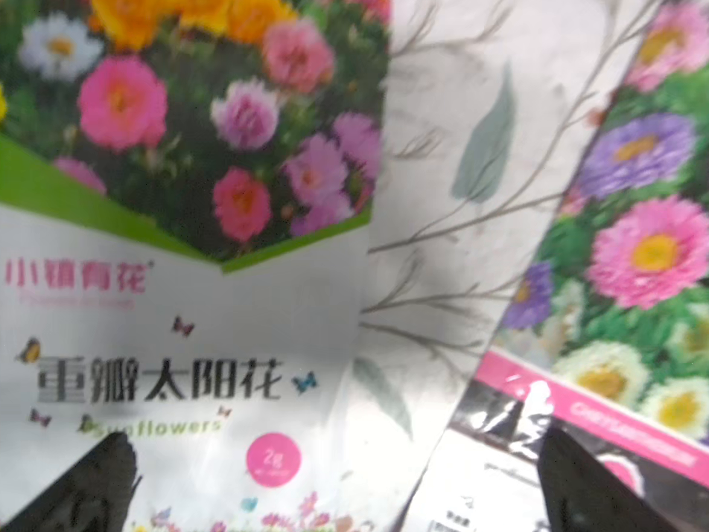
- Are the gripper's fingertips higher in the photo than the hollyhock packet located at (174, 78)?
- no
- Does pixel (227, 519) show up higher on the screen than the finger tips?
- no
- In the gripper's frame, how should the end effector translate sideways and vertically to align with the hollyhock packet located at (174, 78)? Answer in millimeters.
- left: 38 millimeters, up: 73 millimeters
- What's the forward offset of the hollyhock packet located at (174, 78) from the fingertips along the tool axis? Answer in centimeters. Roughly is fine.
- 4 centimeters
